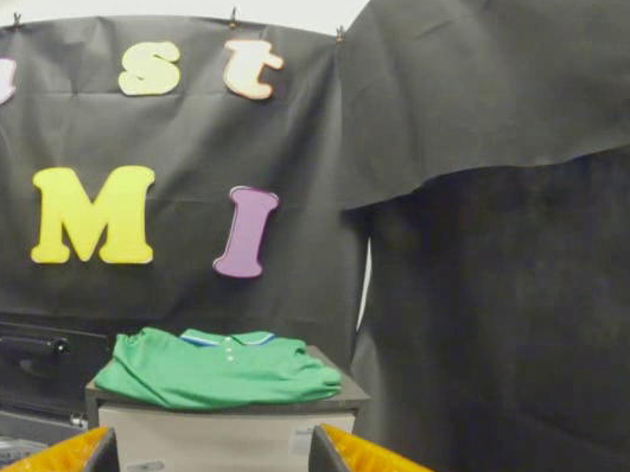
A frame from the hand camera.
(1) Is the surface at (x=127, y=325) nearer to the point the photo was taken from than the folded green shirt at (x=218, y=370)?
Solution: no
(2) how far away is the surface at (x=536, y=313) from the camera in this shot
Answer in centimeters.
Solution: The surface at (x=536, y=313) sits about 54.0 centimeters away.
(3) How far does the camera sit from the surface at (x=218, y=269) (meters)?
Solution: It's 1.034 meters away.
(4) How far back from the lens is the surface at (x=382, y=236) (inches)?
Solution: Approximately 41.1 inches.
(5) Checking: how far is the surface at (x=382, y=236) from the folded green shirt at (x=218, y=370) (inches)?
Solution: Somewhere around 26.4 inches.
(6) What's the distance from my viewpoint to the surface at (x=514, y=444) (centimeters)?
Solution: Roughly 50.9 centimeters.
